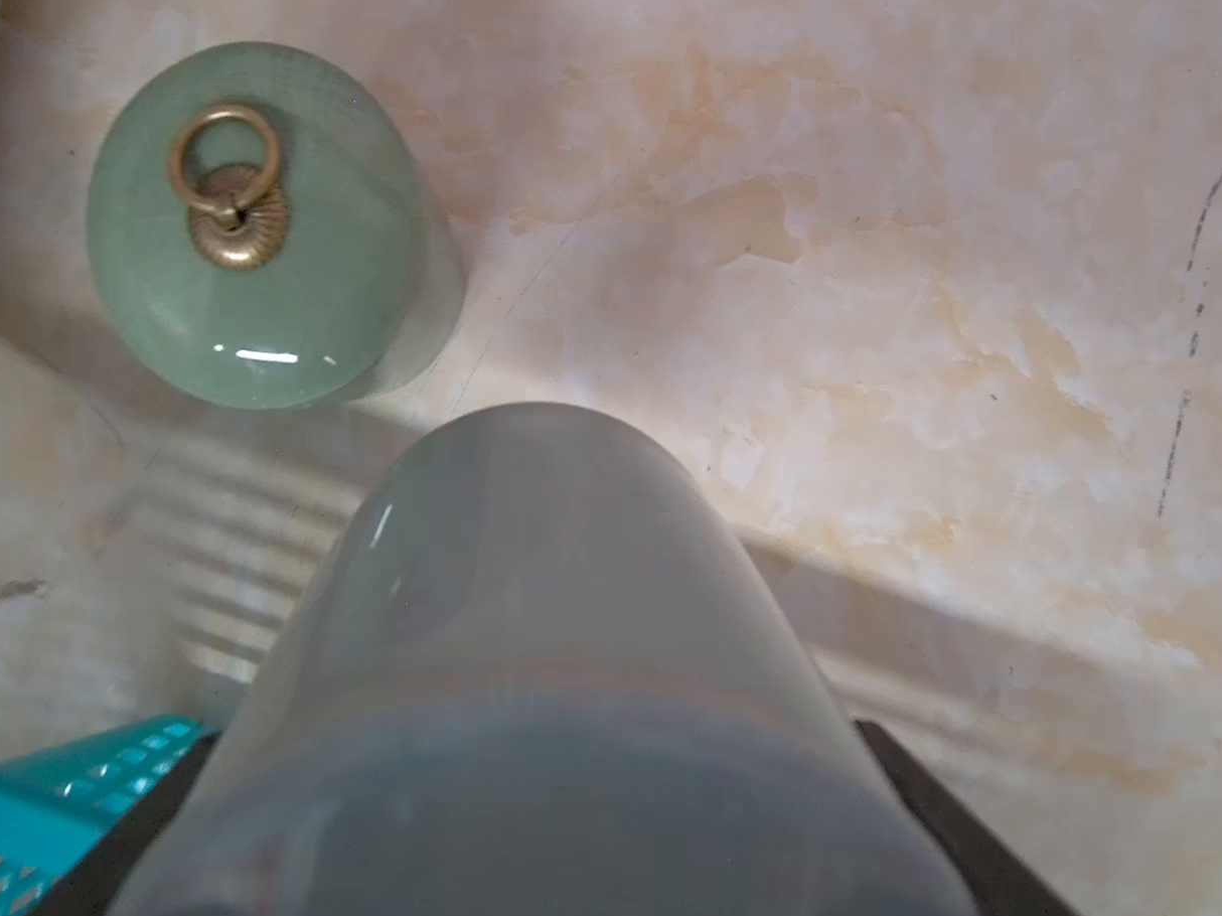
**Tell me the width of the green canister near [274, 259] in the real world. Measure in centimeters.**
Somewhere near 7.8cm.

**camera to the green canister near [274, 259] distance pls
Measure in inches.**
5.9in from the camera.

